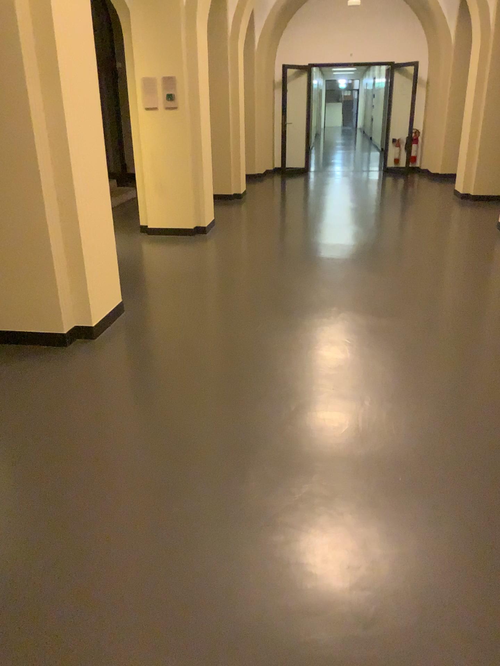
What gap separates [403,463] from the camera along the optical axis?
2.32 metres

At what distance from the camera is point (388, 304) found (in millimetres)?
4152

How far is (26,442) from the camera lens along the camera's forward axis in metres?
2.49

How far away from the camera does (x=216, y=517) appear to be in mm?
2025

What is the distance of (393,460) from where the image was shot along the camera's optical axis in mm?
2338

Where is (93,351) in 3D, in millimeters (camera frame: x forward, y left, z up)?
(3391, 955, -157)

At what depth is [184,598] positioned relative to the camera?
1.69m

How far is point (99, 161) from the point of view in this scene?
3.57 m

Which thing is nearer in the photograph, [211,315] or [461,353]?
[461,353]

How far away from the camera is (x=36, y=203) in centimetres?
320

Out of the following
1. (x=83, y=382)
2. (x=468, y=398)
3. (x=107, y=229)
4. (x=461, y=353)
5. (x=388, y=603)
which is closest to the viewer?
(x=388, y=603)

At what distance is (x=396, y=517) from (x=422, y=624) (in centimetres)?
44

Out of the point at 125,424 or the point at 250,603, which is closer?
the point at 250,603

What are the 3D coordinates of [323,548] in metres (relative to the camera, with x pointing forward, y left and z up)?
(1.87, -0.25, -0.76)

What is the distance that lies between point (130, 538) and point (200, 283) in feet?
9.62

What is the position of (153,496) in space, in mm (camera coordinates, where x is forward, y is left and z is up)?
(2133, 369, -663)

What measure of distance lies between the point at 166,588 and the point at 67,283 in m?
2.22

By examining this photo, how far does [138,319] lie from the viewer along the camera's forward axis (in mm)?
3889

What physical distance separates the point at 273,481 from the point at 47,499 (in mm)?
884

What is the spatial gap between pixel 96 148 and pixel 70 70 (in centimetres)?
50

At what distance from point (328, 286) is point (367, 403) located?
75.0 inches

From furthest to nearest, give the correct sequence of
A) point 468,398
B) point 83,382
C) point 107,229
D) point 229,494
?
point 107,229 > point 83,382 > point 468,398 > point 229,494

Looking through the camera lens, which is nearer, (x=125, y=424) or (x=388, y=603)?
(x=388, y=603)
